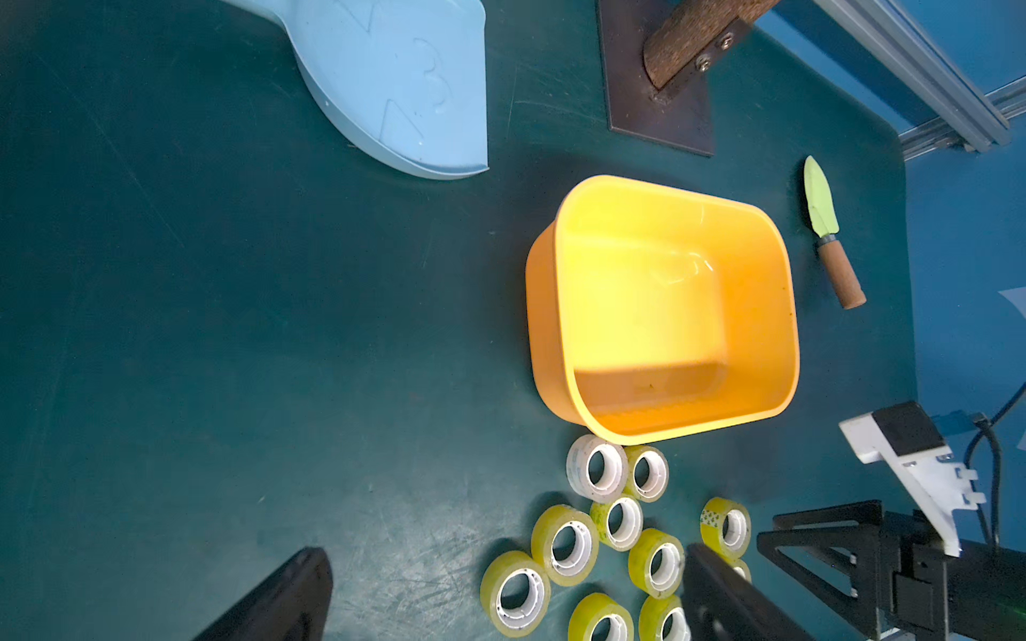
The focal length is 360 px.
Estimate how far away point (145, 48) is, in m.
0.19
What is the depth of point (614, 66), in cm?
32.5
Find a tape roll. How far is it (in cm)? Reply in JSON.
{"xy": [660, 581], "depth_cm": 29.0}
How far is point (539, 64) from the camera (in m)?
0.29
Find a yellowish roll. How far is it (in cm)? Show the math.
Position in the image: (596, 608)
Opposite edges: (571, 616), (630, 616)
Size in pixels = 630 - 571 = 59 px
True size ~ 4.5 cm
Depth = focal length * true size / size in pixels = 360 * 4.5 / 59 = 27.5 cm
